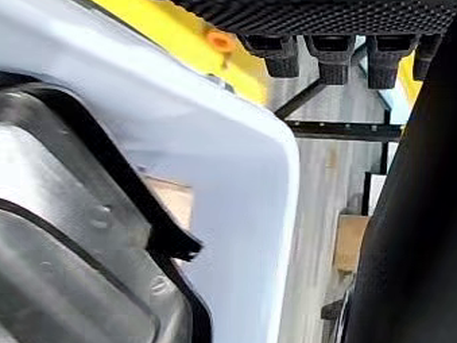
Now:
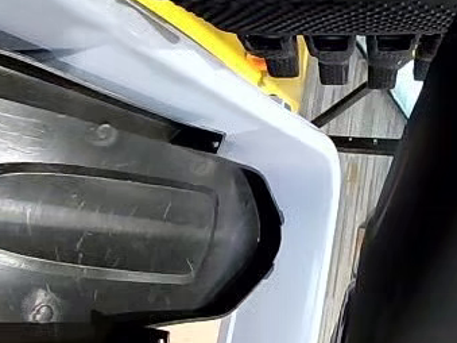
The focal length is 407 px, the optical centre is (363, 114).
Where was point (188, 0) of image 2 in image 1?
on the gripper
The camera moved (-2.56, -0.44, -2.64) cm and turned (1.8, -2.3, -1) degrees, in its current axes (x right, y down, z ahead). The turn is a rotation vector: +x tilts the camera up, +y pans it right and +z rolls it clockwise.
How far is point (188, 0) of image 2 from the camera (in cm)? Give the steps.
Same point in image 1: it moves with the camera, so can't triangulate
Depth ≈ 7.1 cm
